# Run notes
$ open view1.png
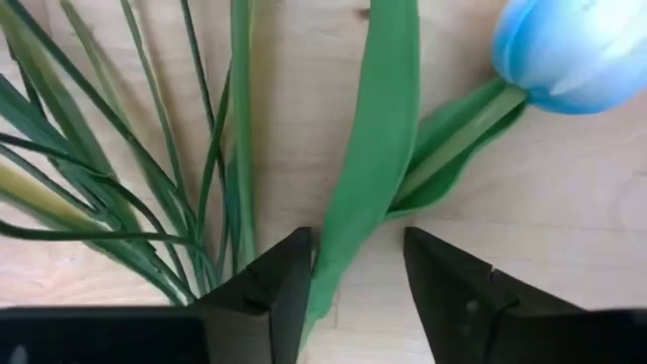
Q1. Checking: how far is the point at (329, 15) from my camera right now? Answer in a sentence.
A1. The point at (329, 15) is at a depth of 0.086 meters.

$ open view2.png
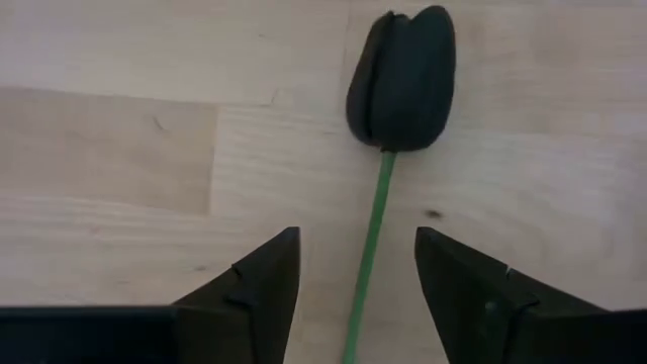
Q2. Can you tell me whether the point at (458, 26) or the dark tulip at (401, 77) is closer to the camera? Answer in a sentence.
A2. Between the dark tulip at (401, 77) and the point at (458, 26), the nearer to the camera turns out to be the dark tulip at (401, 77).

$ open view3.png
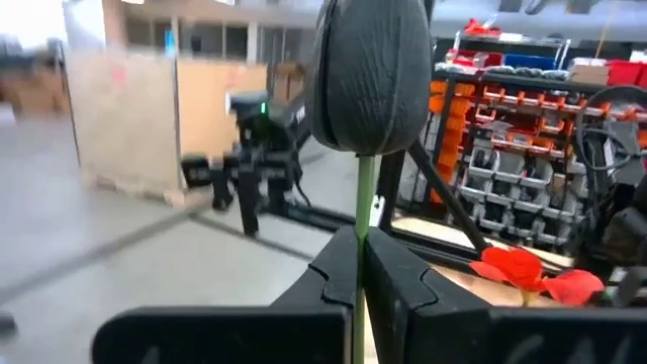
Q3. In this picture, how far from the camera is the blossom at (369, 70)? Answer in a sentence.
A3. The blossom at (369, 70) has a depth from the camera of 0.083 meters.

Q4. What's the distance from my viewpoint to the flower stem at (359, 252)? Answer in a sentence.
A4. In this image, the depth of the flower stem at (359, 252) is roughly 0.086 meters.

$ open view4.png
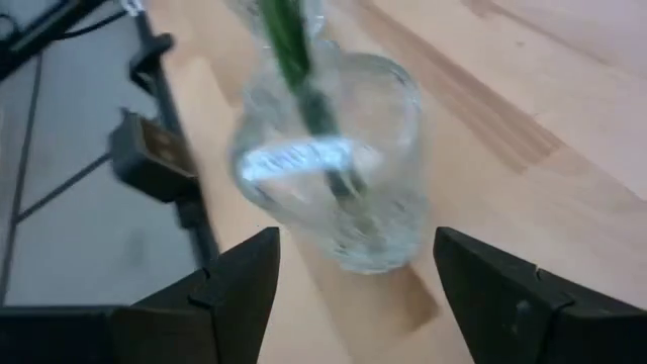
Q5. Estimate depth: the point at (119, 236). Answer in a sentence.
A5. The point at (119, 236) is at a depth of 1.495 meters.

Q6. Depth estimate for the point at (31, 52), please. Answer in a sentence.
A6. Looking through the camera, the point at (31, 52) is about 0.499 meters away.

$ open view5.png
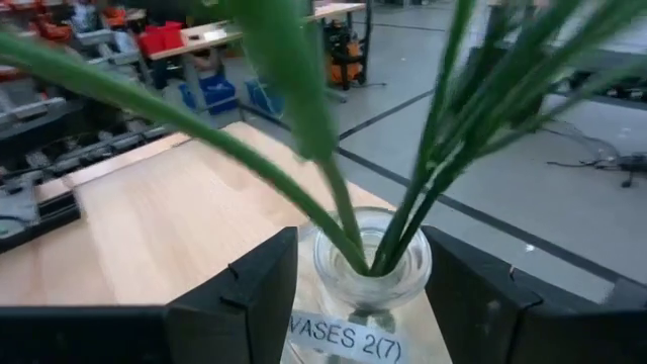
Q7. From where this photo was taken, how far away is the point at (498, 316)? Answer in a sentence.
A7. The range from the camera to the point at (498, 316) is 0.063 meters.

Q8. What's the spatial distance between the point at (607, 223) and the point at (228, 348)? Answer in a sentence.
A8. Between the point at (607, 223) and the point at (228, 348), the distance is 1.786 meters.

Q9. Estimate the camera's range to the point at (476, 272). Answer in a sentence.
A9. The z-distance from the camera to the point at (476, 272) is 0.071 meters.

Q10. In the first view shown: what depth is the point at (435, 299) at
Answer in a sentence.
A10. The point at (435, 299) lies at roughly 0.080 meters from the camera.

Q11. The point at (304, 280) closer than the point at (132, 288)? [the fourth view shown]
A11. Yes

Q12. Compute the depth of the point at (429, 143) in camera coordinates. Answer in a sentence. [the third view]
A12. Along the camera's viewing axis, the point at (429, 143) is 2.458 meters out.

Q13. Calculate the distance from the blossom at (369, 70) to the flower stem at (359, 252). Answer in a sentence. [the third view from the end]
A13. The actual distance between the blossom at (369, 70) and the flower stem at (359, 252) is close to 0.047 meters.

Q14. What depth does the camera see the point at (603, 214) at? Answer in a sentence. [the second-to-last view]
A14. Looking through the camera, the point at (603, 214) is about 0.138 meters away.

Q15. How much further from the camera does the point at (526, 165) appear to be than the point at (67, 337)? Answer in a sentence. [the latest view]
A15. Behind the point at (67, 337), at a greater camera distance, sits the point at (526, 165), by 1.659 meters.

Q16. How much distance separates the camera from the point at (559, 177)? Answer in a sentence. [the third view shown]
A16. The photo places the point at (559, 177) at a depth of 1.845 meters.

